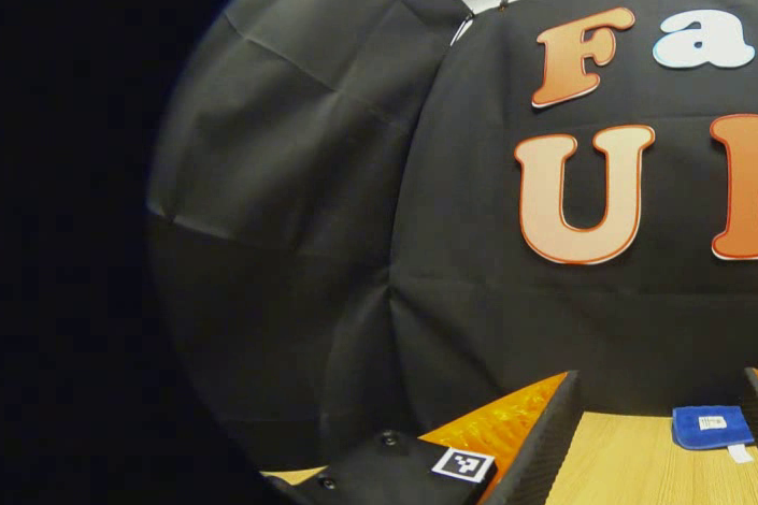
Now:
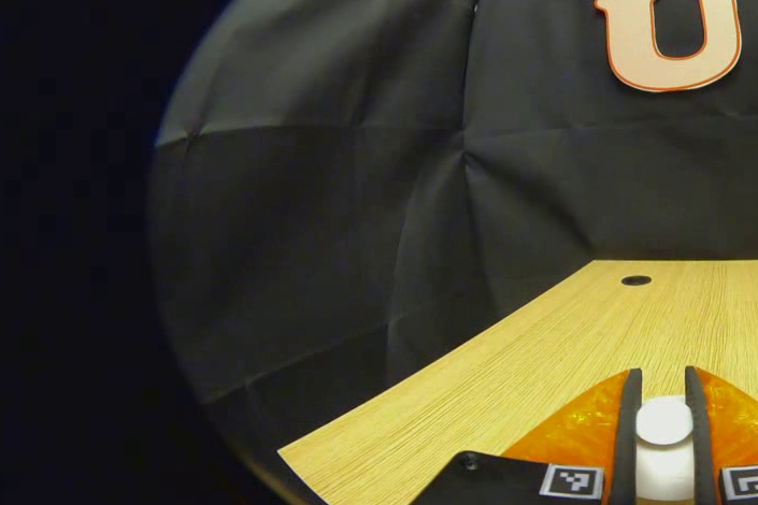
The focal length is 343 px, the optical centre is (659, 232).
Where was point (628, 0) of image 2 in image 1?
[543, 154]
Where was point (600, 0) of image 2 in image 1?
[519, 149]
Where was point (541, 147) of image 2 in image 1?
[455, 295]
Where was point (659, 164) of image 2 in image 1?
[557, 327]
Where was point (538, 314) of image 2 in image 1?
hidden
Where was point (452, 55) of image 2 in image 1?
[386, 192]
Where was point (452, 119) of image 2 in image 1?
[381, 256]
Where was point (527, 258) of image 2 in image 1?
[441, 389]
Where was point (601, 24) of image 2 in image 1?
[518, 177]
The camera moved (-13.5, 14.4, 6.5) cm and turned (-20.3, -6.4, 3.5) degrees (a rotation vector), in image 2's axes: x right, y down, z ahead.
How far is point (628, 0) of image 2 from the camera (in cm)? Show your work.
Same point in image 1: (543, 154)
Lens distortion: too large to triangulate
Estimated depth ≈ 59.2 cm
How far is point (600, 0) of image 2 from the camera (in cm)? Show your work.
Same point in image 1: (519, 149)
Lens distortion: too large to triangulate
Estimated depth ≈ 60.2 cm
